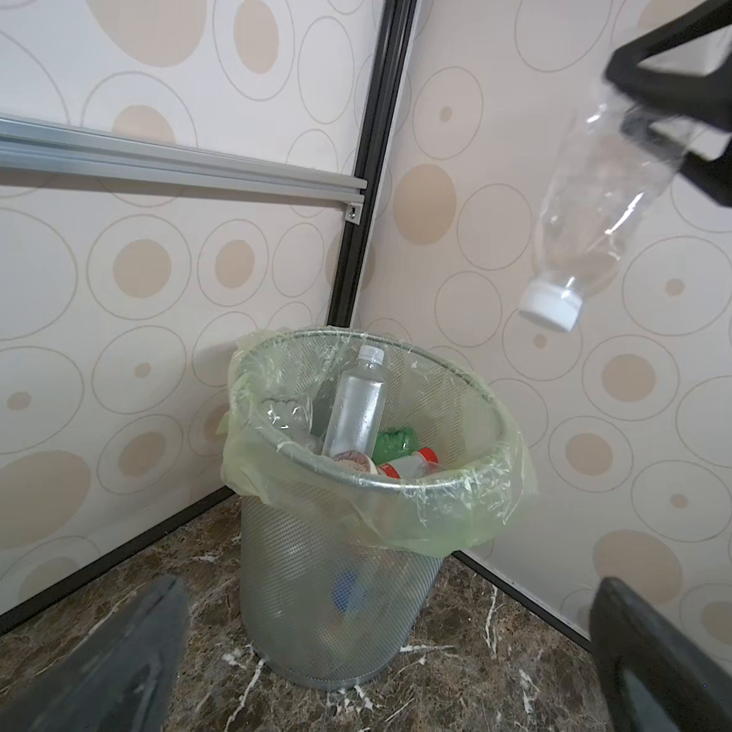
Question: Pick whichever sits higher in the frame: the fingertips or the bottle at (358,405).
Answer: The bottle at (358,405).

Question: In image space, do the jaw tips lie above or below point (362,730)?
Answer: Above.

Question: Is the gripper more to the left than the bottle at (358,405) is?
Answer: No.

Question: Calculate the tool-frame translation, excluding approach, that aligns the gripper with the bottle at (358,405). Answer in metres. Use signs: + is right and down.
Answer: [-0.029, 0.161]

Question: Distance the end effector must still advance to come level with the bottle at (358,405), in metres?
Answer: 0.341

